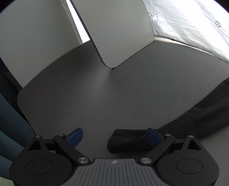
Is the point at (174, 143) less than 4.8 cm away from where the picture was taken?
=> nope
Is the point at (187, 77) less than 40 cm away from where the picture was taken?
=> yep
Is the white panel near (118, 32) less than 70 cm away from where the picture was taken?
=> yep
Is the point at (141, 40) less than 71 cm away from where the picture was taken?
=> yep
